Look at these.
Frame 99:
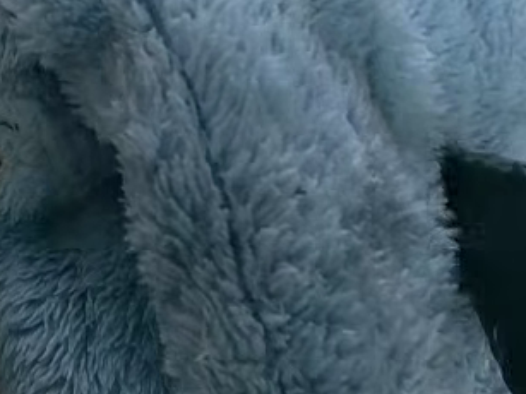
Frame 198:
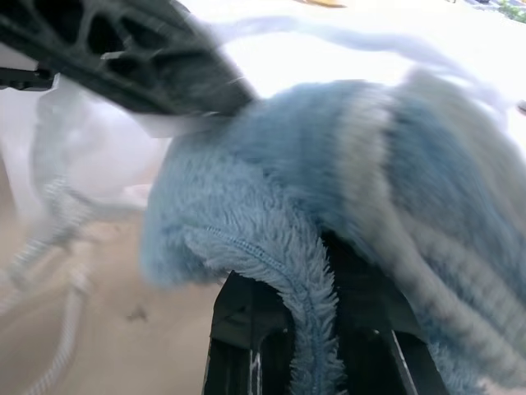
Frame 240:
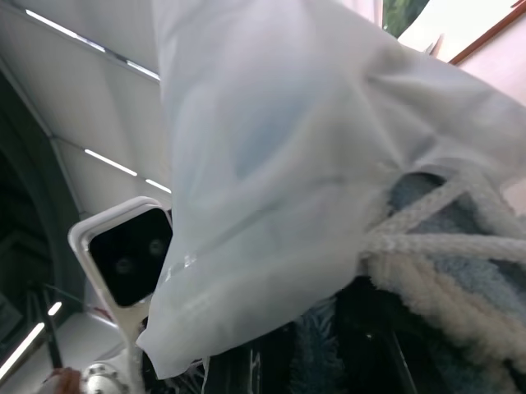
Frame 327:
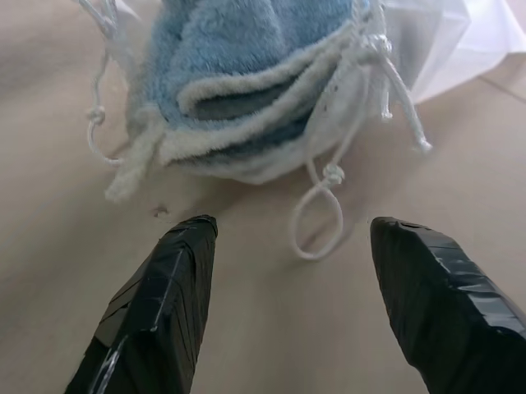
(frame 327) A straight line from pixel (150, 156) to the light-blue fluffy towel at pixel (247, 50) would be fifty-three millimetres long.
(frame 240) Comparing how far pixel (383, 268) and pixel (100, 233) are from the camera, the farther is pixel (100, 233).
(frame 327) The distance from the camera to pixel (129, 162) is one hundred twenty-one millimetres.
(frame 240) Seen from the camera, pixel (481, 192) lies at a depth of sixty-six millimetres.
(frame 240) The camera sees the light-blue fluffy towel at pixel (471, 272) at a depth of sixty-one millimetres.
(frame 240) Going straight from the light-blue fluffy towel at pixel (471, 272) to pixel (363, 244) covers twenty-one millimetres.
